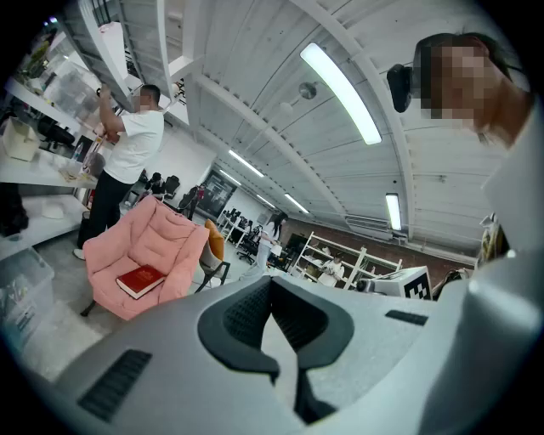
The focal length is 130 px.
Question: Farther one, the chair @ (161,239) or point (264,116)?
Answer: point (264,116)

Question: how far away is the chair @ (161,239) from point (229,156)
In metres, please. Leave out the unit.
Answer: 4.63

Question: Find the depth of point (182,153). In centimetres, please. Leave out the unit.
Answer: 411

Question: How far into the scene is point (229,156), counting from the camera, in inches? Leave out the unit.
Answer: 184

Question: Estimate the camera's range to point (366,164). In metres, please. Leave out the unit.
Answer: 1.84

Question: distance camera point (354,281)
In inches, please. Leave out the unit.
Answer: 112

